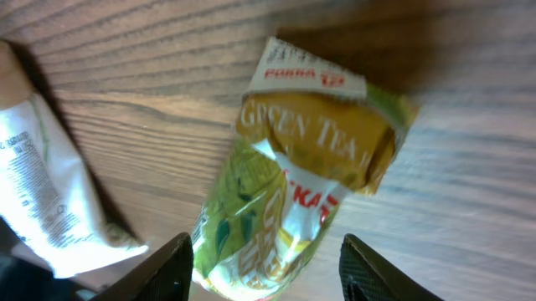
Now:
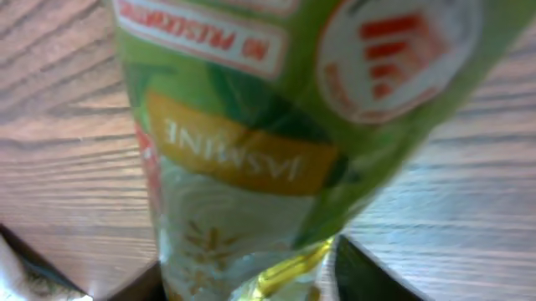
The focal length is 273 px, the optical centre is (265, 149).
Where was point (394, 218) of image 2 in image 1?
[509, 253]
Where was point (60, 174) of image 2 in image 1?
[188, 147]
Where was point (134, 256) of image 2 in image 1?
hidden
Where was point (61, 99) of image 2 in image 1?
[236, 90]
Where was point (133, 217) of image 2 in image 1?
hidden
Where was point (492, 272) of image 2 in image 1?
out of view
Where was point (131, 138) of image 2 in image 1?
hidden
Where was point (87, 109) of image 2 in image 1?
hidden
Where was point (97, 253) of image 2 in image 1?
[180, 216]
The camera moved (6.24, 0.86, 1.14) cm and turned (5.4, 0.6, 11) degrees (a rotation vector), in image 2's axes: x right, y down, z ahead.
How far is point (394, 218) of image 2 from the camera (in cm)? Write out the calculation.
In image 1: (509, 253)
Lens distortion: small
Without the rotation = (509, 253) rotated by (-5.4, -0.6, -11) degrees = (530, 232)
Parallax in x = 530 − 394 = 136 px
Pixels from centre = 530 − 265 = 265 px
Depth = (focal length × move right − pixels from centre × move ahead) / parallax = (273 × 6.24 − 265 × 1.14) / 136 = (1703.52 − 302.1) / 136 = 1401.42 / 136 = 10.3 cm
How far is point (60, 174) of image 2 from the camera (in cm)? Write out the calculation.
In image 1: (188, 147)
Lens distortion: small
Without the rotation = (188, 147) rotated by (-5.4, -0.6, -11) degrees = (188, 188)
Parallax in x = 188 − 60 = 128 px
Pixels from centre = 188 − 265 = -77 px
Depth = (focal length × move right − pixels from centre × move ahead) / parallax = (273 × 6.24 − (-77) × 1.14) / 128 = (1703.52 − (-87.78)) / 128 = 1791.3 / 128 = 14.0 cm
